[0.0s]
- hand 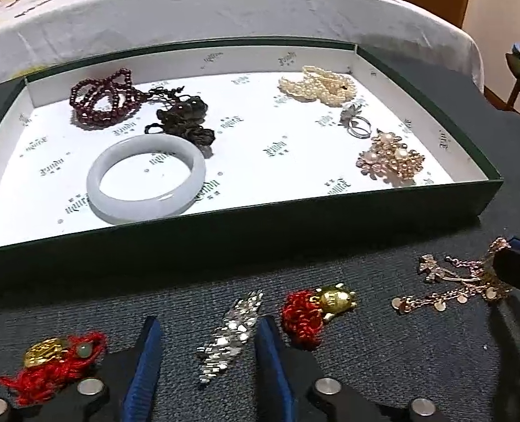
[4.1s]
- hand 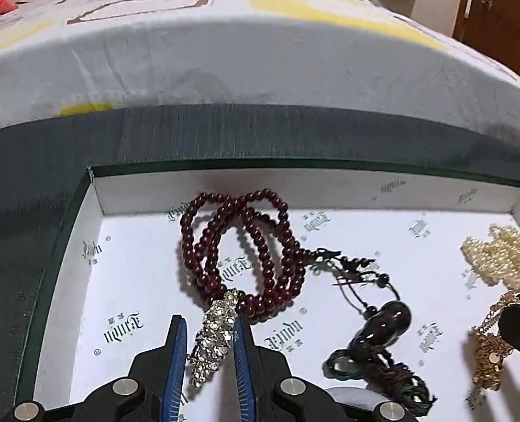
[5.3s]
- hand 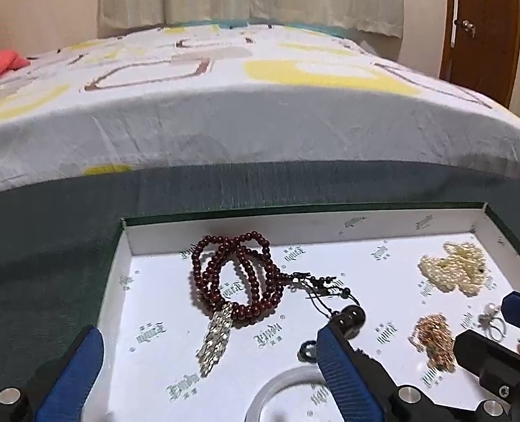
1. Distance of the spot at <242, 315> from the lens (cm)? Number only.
18.6
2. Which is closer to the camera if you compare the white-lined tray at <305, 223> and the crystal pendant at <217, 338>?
crystal pendant
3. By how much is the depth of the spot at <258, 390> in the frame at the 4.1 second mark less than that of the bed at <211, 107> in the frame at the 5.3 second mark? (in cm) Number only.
30.5
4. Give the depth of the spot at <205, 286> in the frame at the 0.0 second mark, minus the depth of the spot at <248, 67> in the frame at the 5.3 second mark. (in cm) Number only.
-35.8
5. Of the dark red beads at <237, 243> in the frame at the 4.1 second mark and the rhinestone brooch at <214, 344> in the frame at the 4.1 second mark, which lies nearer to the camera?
rhinestone brooch
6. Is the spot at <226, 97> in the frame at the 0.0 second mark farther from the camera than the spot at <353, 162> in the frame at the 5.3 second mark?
No.
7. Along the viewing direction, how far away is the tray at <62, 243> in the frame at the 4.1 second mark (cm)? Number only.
12.2
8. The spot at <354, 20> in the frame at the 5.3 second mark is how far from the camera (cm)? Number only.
150.5
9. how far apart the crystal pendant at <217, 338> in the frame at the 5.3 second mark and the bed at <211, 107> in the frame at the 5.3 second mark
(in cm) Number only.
28.9
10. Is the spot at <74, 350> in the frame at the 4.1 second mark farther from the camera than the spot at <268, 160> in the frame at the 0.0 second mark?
No.
